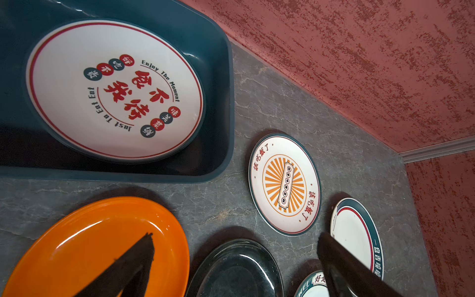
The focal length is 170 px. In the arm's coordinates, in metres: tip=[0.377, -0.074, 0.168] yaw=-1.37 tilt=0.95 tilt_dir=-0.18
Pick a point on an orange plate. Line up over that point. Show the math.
Orange plate: at (80, 246)
Where the gripper would land: (181, 231)
Error right in the image ~ -0.096 m
Error up in the image ~ -0.011 m
Image right, in the arm's axes = (cos(yaw), sin(yaw)) = (cos(-1.37), sin(-1.37)) = (0.199, -0.980)
Image up, in the arm's axes = (-sin(yaw), cos(yaw)) = (0.980, 0.199)
Move = error right * image right + error up * image up = -0.096 * (0.199, -0.980) + (-0.011) * (0.980, 0.199) = (-0.030, 0.092) m
Goal = tip + move = (0.377, -0.074) + (-0.030, 0.092) = (0.347, 0.018) m
Distance to move = sqrt((-0.030)**2 + 0.092**2) = 0.097 m
Lined up before moving (within 0.02 m)? 0.097 >= 0.02, so no
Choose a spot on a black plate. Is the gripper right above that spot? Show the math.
Black plate: at (240, 271)
Where the gripper would land: (181, 231)
Error right in the image ~ 0.090 m
Error up in the image ~ -0.052 m
Image right, in the arm's axes = (cos(yaw), sin(yaw)) = (cos(-1.37), sin(-1.37)) = (0.199, -0.980)
Image up, in the arm's axes = (-sin(yaw), cos(yaw)) = (0.980, 0.199)
Move = error right * image right + error up * image up = 0.090 * (0.199, -0.980) + (-0.052) * (0.980, 0.199) = (-0.033, -0.099) m
Goal = tip + move = (0.377, -0.074) + (-0.033, -0.099) = (0.344, -0.173) m
Distance to move = sqrt((-0.033)**2 + (-0.099)**2) = 0.104 m
Lined up (within 0.02 m)? 0.104 >= 0.02, so no
